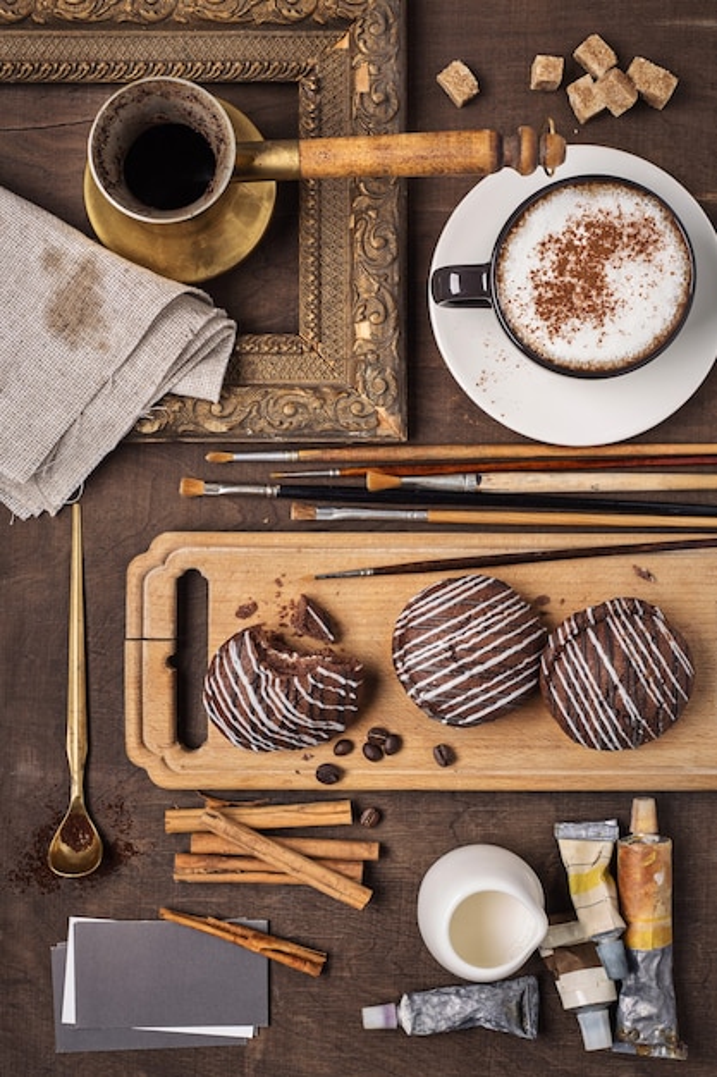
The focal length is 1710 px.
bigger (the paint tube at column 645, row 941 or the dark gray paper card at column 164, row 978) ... The paint tube.
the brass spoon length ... 0.180 m.
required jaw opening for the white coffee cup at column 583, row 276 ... 0.089 m.
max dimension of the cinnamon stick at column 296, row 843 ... 0.091 m.
